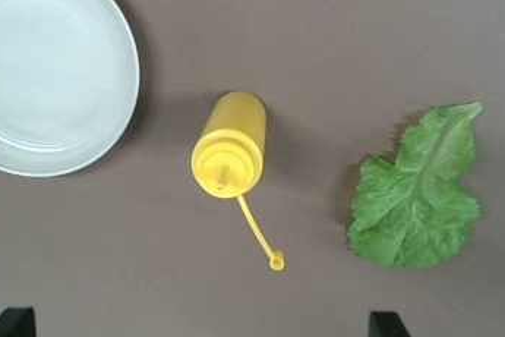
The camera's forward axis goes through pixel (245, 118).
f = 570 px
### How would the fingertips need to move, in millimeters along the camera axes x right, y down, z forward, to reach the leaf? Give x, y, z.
[158, 23, 338]

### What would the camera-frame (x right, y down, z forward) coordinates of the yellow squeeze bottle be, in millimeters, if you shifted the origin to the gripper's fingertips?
[1, -42, 201]

